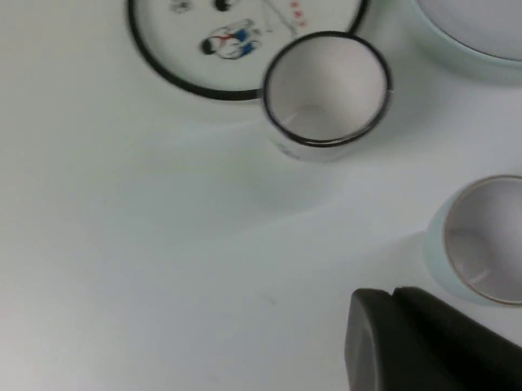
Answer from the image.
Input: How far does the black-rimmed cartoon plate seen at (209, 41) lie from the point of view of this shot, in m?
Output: The camera sees the black-rimmed cartoon plate seen at (209, 41) at a depth of 0.402 m.
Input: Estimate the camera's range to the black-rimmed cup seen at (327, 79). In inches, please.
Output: Measured from the camera, the black-rimmed cup seen at (327, 79) is 13.1 in away.
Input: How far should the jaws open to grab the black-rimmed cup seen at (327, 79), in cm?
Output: The real-world width of the black-rimmed cup seen at (327, 79) is close to 8.3 cm.
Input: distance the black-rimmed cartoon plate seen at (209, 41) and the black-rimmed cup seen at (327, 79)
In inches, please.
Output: As the crow flies, the black-rimmed cartoon plate seen at (209, 41) to the black-rimmed cup seen at (327, 79) is 4.6 in.
